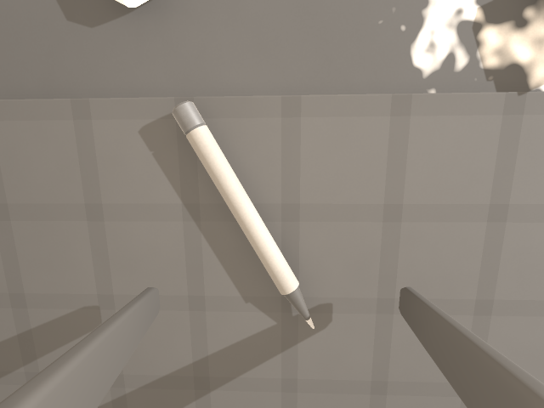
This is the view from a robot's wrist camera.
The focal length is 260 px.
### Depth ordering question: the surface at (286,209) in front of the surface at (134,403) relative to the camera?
yes

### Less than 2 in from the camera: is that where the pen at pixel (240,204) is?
no

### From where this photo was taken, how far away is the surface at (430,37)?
about 4.1 in

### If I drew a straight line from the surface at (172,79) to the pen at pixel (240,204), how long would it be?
about 2.4 in

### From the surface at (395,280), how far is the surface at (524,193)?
about 2.6 in

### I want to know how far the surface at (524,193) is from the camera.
about 4.4 in

